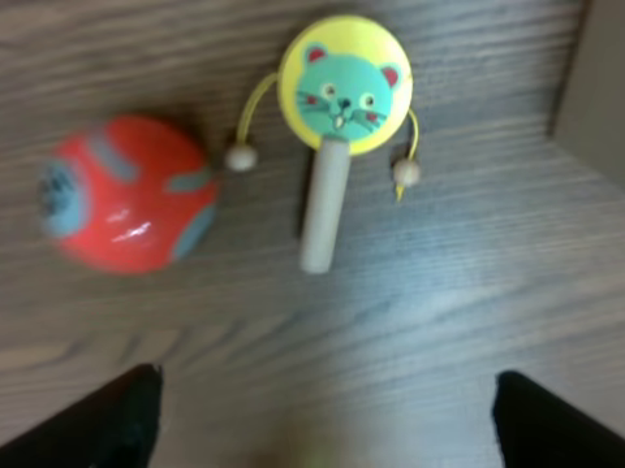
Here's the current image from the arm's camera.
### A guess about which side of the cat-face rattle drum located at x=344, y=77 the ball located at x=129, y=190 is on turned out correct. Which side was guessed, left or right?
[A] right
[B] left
B

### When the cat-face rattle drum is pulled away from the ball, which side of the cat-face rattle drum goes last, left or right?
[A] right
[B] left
B

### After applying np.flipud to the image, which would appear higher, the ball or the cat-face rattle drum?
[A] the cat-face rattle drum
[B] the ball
B

